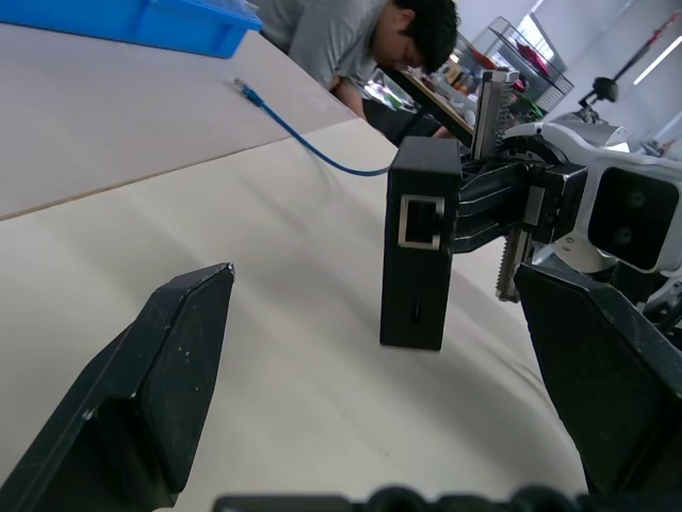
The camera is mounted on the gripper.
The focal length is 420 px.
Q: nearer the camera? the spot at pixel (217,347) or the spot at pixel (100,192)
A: spot at pixel (217,347)
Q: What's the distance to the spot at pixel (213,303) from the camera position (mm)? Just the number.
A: 87
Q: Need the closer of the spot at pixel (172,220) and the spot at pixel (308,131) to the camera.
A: spot at pixel (172,220)
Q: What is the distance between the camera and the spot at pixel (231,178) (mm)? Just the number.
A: 330
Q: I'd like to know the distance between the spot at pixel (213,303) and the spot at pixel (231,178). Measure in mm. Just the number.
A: 260
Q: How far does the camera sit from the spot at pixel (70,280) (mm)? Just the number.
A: 189
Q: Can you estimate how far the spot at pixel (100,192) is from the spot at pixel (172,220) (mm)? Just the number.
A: 41
